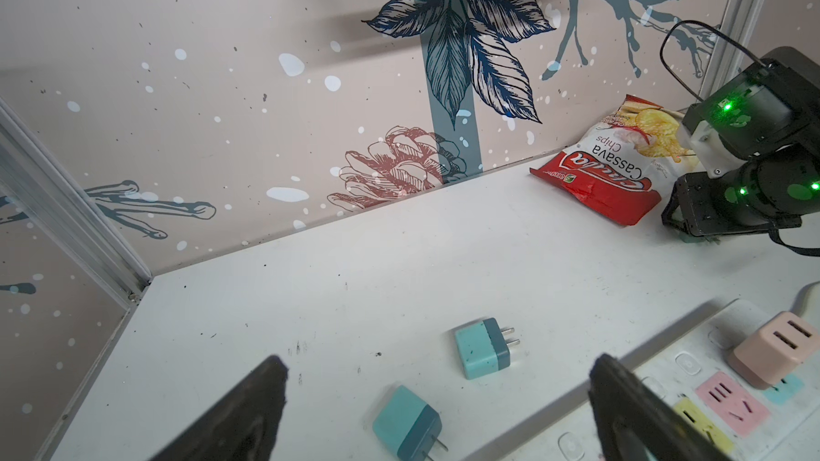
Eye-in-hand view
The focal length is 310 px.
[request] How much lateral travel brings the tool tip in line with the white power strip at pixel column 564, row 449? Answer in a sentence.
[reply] The sideways correction needed to align the end effector with the white power strip at pixel column 564, row 449 is 0.097 m right.
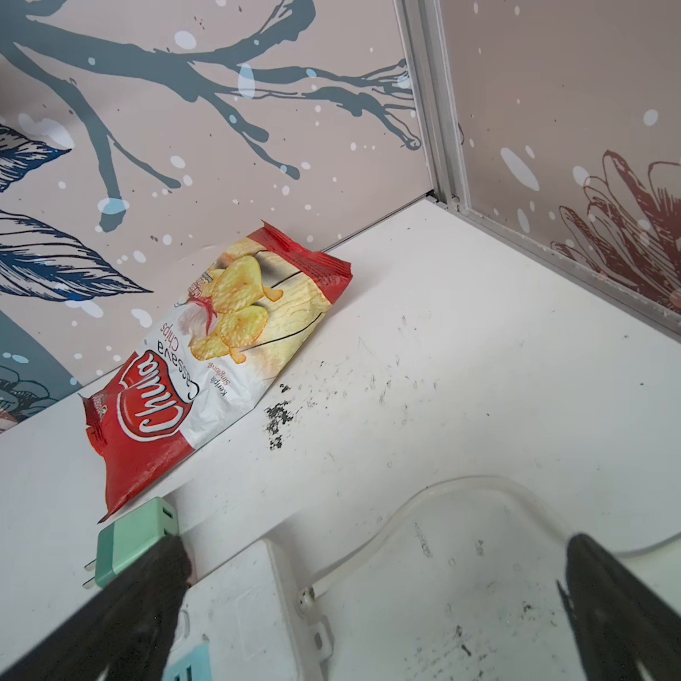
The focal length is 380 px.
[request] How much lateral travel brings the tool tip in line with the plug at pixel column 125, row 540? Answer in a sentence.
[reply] The sideways correction needed to align the end effector with the plug at pixel column 125, row 540 is 0.171 m left.
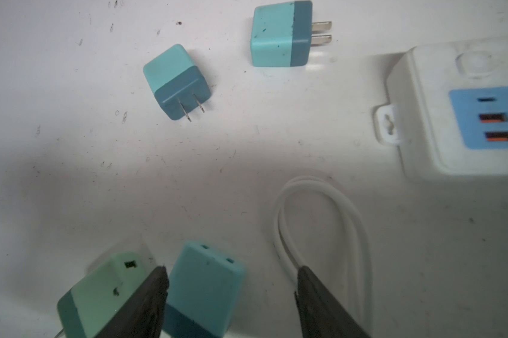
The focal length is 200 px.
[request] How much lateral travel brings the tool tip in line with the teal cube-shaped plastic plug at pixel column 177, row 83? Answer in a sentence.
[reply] The sideways correction needed to align the end effector with the teal cube-shaped plastic plug at pixel column 177, row 83 is 0.040 m left.
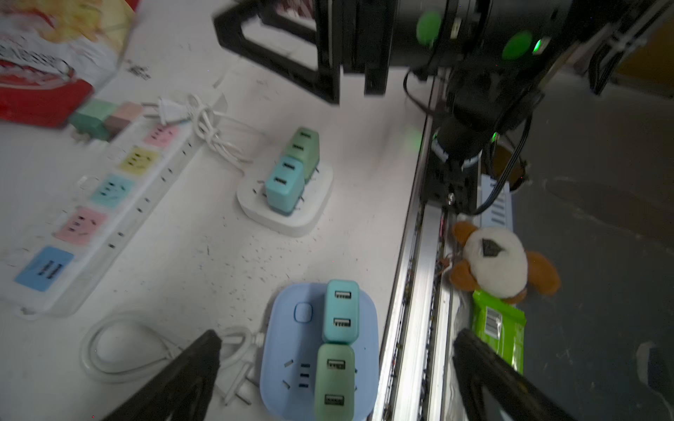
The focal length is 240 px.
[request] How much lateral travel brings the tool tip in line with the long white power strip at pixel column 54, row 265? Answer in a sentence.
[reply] The sideways correction needed to align the end effector with the long white power strip at pixel column 54, row 265 is 0.259 m left.
